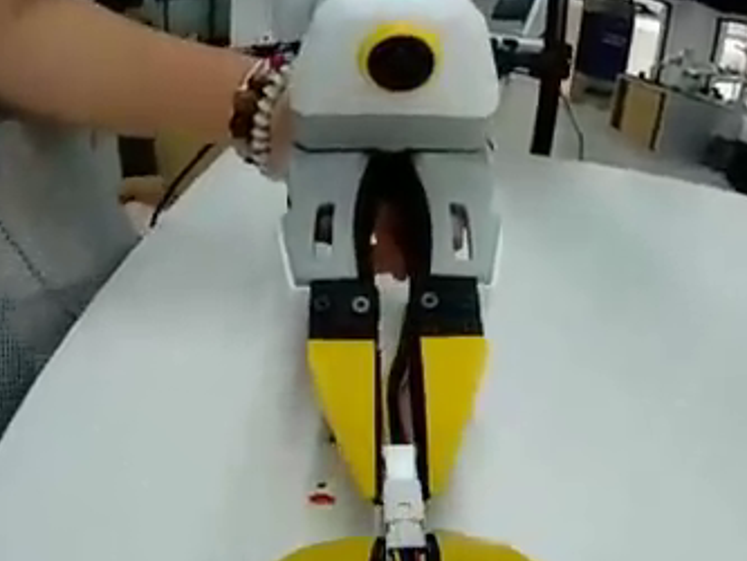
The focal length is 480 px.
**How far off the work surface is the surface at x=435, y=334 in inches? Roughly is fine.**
3 in

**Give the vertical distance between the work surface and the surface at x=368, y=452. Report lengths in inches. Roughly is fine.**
2 in

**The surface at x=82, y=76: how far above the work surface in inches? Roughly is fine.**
5 in

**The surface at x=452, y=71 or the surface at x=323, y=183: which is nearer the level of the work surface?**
the surface at x=323, y=183

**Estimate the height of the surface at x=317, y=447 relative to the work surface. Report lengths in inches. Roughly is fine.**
0 in

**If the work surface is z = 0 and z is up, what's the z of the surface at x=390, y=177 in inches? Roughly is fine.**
4 in

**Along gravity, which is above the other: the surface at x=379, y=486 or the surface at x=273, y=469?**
the surface at x=379, y=486

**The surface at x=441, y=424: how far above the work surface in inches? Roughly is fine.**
2 in

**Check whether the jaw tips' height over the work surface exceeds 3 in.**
nope

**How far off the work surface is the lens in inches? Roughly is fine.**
6 in

